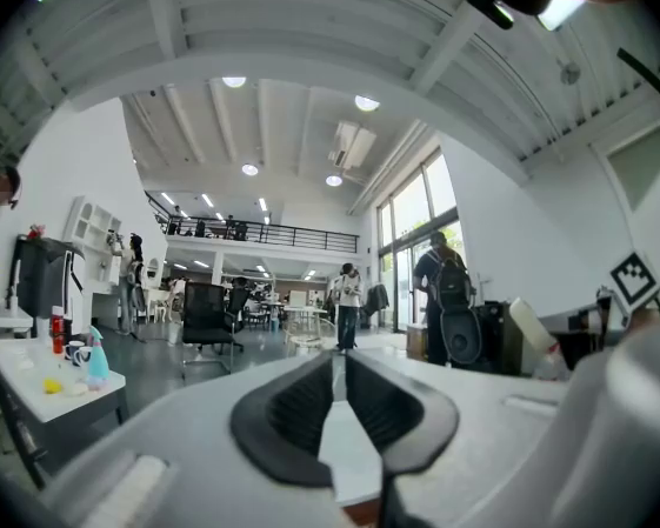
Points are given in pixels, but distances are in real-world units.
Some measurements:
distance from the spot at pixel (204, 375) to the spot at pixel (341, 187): 7336 mm
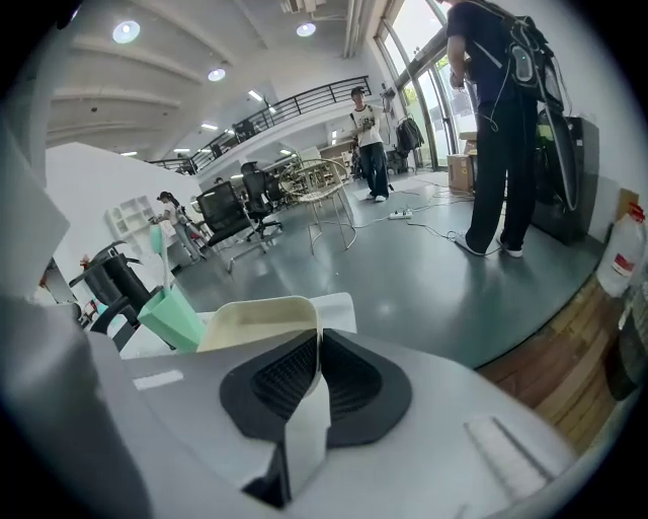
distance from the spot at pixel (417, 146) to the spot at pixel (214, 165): 6756 mm
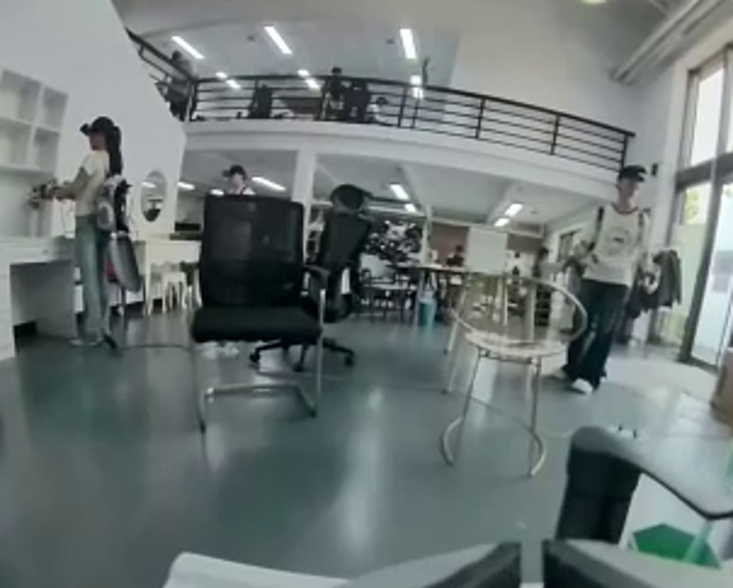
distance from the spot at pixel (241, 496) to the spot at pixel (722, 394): 3027 mm
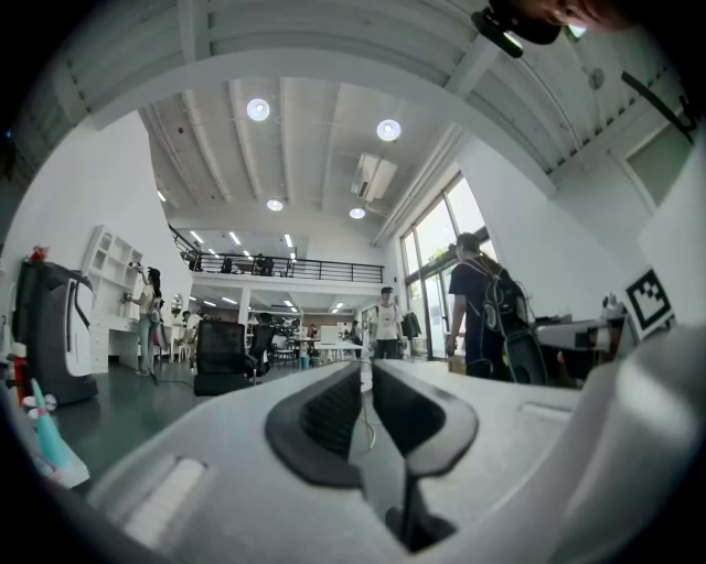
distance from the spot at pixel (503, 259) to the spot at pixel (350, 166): 4849 mm
